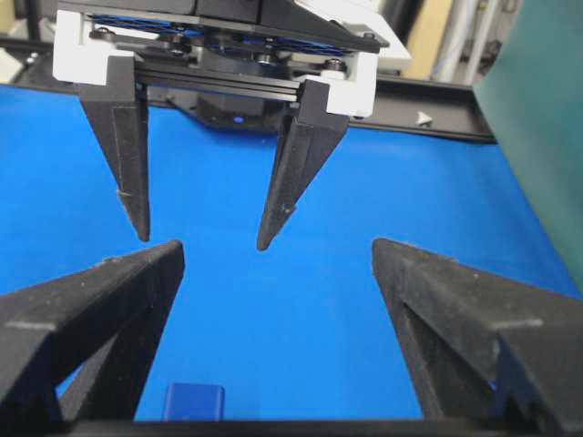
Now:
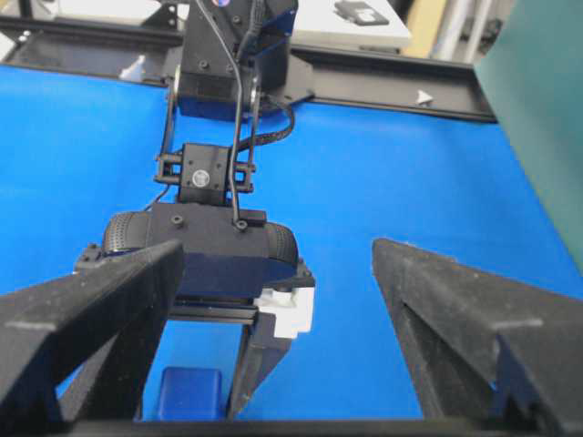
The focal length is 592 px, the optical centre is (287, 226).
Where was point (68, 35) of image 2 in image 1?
hidden
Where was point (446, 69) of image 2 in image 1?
[446, 91]
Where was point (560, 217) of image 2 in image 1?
[559, 236]
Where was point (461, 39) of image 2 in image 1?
[461, 61]
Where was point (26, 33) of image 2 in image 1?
[34, 55]
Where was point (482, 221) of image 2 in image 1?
[482, 241]
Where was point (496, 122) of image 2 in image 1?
[496, 143]
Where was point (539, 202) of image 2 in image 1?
[539, 222]
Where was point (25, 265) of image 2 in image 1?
[32, 282]
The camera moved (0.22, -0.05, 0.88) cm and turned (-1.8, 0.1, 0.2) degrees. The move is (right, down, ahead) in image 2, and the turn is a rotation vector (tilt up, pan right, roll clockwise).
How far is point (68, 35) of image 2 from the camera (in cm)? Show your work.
Match in image 1: hidden, so can't triangulate
Depth ~ 84.4 cm
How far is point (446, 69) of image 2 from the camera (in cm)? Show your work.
Match in image 1: (446, 91)
Lens distortion: small
With the camera's turn undone = (446, 91) rotated by (1.8, -0.1, -0.2) degrees = (446, 71)
Parallax in y = 71 - 69 = 2 px, too small to triangulate
Depth ~ 89.7 cm
